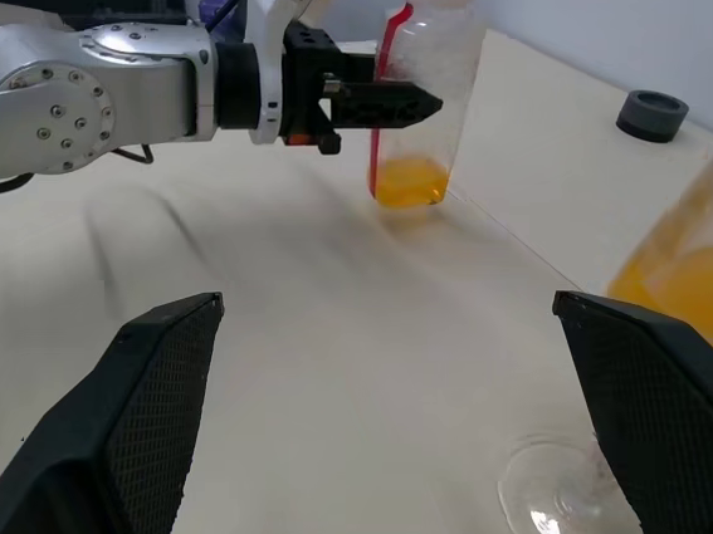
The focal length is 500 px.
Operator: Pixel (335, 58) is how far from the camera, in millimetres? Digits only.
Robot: 284
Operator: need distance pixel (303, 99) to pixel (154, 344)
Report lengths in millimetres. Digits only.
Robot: 243
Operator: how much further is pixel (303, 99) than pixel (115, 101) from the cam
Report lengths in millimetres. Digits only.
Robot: 45
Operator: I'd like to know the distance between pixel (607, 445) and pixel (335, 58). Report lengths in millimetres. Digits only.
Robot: 256
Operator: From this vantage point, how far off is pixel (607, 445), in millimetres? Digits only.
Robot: 85
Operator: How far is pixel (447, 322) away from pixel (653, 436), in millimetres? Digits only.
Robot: 244
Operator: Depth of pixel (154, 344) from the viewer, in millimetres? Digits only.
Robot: 72
